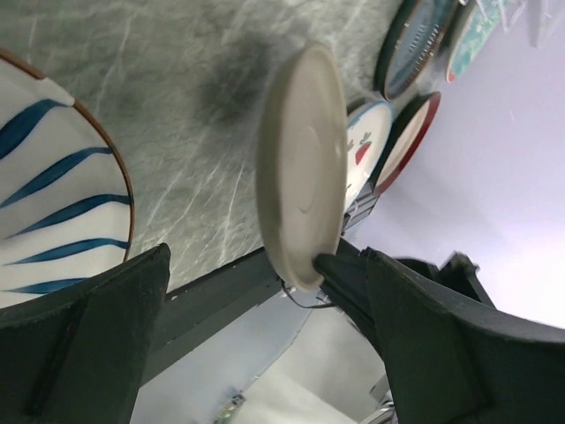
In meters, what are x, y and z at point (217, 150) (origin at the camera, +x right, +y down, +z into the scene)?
(-0.042, -0.042, 0.229)

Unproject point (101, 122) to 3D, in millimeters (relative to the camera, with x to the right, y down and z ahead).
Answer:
(-80, -41, 153)

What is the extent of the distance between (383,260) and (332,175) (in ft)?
0.418

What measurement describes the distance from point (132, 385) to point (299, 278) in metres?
0.103

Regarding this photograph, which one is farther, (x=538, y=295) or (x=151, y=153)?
(x=538, y=295)

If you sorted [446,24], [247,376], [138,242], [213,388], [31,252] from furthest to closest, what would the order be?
[247,376]
[213,388]
[446,24]
[138,242]
[31,252]

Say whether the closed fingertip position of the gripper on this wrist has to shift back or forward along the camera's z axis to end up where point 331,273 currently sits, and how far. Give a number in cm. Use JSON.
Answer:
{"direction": "forward", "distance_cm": 7.7}

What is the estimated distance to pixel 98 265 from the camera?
18.4 centimetres

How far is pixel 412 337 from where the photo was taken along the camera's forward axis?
0.095m

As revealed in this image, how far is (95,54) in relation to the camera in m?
0.134

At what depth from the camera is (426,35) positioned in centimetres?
40.6

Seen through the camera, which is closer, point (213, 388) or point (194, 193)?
point (194, 193)

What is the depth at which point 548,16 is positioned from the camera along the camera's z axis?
0.558m

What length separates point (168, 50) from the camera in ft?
0.519

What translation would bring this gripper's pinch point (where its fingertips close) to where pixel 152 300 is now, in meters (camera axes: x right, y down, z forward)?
(-0.043, 0.015, -0.020)

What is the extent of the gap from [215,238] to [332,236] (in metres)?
0.103

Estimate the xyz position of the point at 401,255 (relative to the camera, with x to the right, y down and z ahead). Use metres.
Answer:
(0.273, 0.094, 0.784)

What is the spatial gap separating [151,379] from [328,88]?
1.074 ft

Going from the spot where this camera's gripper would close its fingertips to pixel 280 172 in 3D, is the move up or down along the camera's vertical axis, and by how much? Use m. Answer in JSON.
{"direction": "up", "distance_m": 0.036}

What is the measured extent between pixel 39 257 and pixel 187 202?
0.096 m

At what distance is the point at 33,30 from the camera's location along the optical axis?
0.376 ft

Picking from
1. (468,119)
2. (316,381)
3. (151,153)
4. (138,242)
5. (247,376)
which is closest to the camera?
(151,153)

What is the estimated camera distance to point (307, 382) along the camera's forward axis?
3.106 ft

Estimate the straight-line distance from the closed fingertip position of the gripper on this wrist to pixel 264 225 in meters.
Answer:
0.016

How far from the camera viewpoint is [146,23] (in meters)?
0.143

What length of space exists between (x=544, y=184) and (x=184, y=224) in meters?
0.652

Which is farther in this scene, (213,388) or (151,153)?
(213,388)
